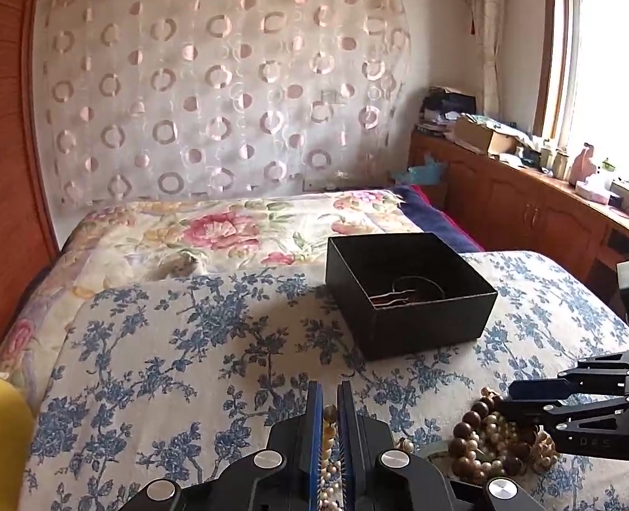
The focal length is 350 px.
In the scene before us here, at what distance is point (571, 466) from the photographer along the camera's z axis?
17.2 cm

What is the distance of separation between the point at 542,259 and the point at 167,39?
2048 millimetres

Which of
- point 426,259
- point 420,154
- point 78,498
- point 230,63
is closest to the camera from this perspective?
point 78,498

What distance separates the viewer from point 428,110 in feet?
6.989

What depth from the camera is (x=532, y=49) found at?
1522 millimetres

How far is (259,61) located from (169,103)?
565 millimetres

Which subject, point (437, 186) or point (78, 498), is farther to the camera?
point (437, 186)

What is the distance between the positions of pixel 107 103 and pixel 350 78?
57.51 inches

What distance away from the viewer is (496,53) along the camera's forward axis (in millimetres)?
1738

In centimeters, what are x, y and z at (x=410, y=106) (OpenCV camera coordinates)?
(63.6, -104.0, 215.4)

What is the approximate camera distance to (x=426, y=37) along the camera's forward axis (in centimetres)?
193.5

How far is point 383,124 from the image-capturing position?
2.150m

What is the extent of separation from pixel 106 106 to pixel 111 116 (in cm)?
7.4

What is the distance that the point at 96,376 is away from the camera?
24.5 centimetres

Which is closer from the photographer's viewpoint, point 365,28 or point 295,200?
point 295,200

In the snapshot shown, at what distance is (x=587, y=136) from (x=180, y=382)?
2.242 meters

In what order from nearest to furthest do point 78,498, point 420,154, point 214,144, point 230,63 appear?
point 78,498
point 230,63
point 214,144
point 420,154

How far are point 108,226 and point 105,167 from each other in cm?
93.2

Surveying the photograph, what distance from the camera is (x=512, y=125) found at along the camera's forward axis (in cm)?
184.0

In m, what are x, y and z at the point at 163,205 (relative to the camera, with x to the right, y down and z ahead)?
(-0.616, -0.218, 1.316)

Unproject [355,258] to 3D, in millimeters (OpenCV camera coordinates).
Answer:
(43, 3, 368)

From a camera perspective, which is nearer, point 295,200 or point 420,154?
point 295,200

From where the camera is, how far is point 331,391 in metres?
0.249
